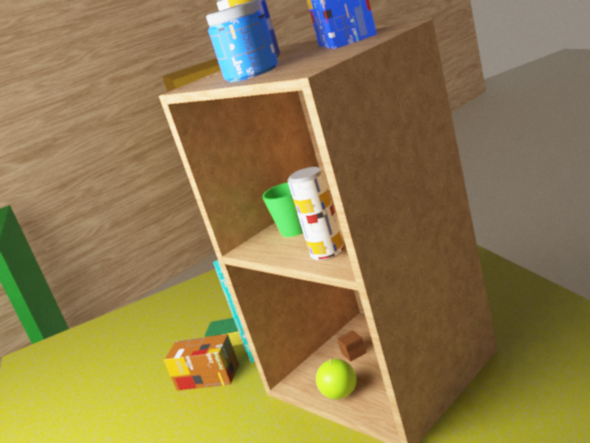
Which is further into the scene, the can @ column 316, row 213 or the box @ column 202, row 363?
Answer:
the box
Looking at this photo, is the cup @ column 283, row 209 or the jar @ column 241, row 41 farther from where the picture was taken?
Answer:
the cup
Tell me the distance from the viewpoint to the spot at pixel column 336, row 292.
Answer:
130.5cm
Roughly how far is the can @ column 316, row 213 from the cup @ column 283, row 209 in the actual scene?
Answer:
13.6cm
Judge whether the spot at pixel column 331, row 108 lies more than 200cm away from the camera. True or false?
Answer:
false
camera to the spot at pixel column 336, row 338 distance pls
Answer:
129.6cm
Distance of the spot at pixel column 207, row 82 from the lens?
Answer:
98.9cm
